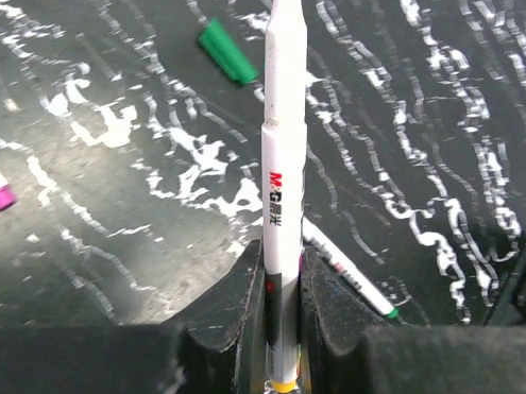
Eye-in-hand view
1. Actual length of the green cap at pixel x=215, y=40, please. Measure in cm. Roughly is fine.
~4 centimeters
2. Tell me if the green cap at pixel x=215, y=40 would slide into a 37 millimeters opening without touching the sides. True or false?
true
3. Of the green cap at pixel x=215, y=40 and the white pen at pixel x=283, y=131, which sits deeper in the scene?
the green cap
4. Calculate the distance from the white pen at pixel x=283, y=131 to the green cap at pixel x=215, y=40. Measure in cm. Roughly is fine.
~18 centimeters
